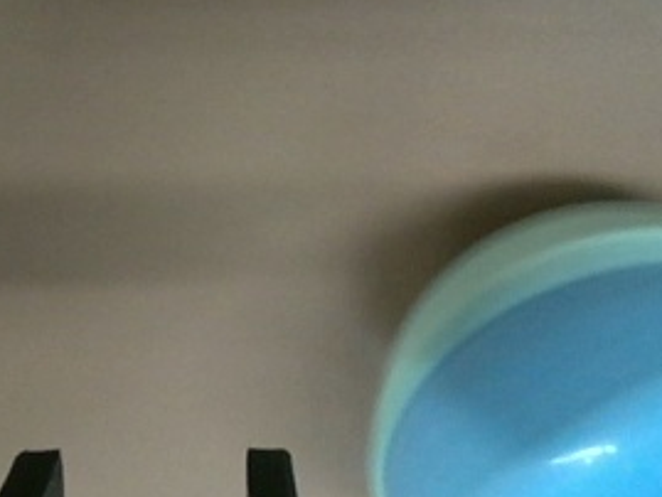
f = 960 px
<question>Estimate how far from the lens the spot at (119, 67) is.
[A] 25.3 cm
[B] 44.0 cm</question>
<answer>A</answer>
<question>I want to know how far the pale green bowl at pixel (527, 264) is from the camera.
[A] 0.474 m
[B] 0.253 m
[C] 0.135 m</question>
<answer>B</answer>
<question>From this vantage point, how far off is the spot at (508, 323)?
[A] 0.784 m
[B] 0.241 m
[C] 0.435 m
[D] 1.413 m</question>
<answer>B</answer>
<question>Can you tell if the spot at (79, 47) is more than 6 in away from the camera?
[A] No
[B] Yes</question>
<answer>B</answer>
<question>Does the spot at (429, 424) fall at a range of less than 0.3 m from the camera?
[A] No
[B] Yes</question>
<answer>B</answer>
